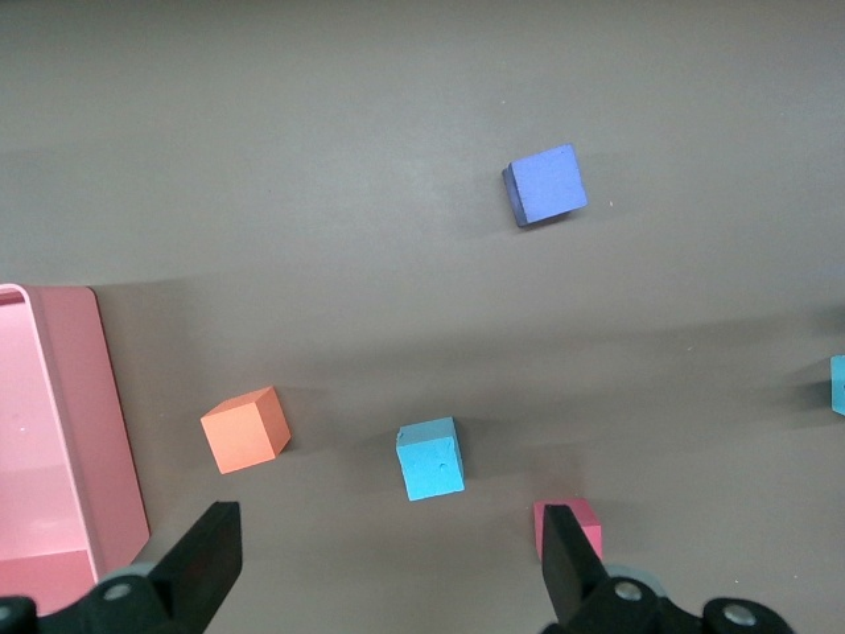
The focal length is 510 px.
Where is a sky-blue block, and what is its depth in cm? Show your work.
Location: (427, 445)
Endpoints: (423, 423), (437, 495)
Apparent size = √((437 - 423)² + (495 - 423)²) = 73 px
True size ≈ 7.4 cm
Depth = focal length × true size / apparent size = 510 × 7.4 / 73 = 51.7 cm
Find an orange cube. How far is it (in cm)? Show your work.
Location: (247, 432)
Endpoints: (209, 443), (285, 418)
Apparent size = √((285 - 209)² + (443 - 418)²) = 80 px
True size ≈ 7.9 cm
Depth = focal length × true size / apparent size = 510 × 7.9 / 80 = 50.4 cm
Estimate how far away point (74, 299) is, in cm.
51.0
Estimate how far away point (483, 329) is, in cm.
55.1
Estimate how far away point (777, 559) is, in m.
0.587
